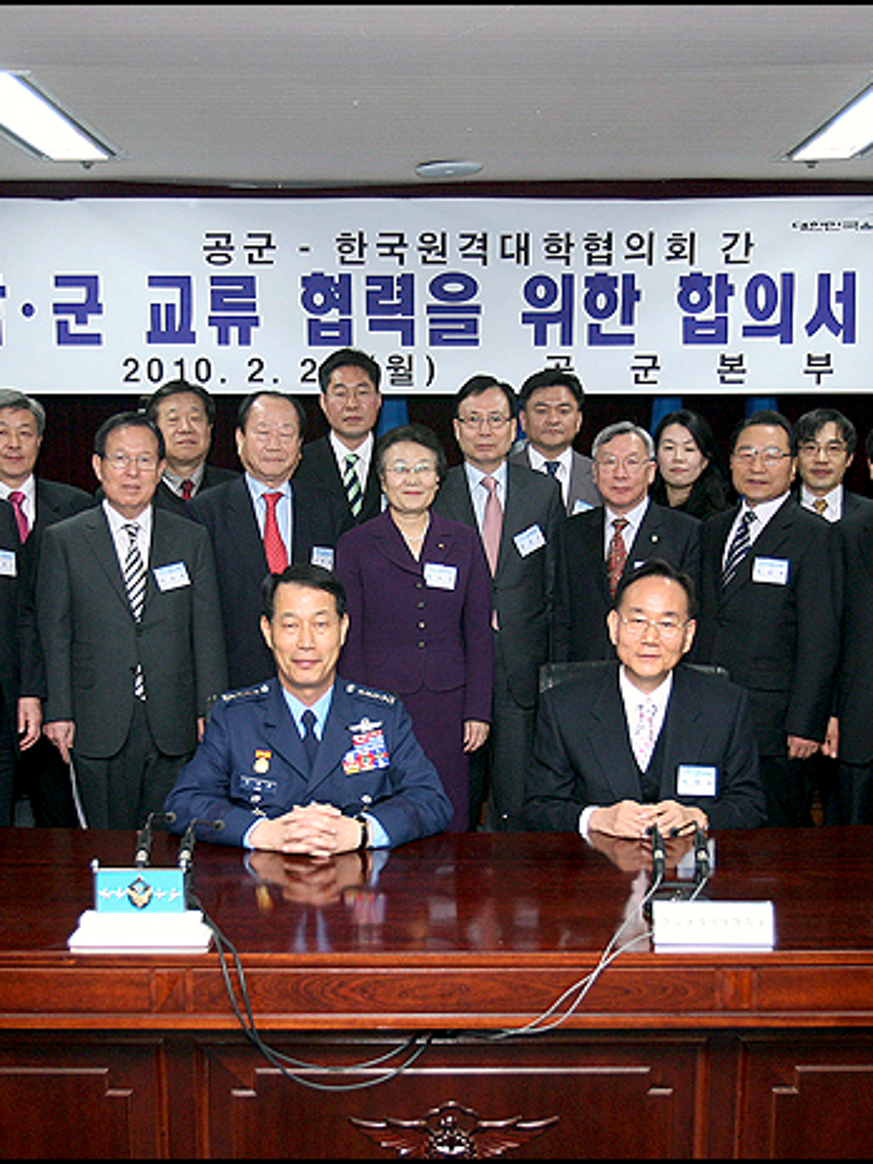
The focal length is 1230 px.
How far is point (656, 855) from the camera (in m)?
2.193
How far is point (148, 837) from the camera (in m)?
2.151
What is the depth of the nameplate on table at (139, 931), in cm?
196.4
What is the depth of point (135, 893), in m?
2.012
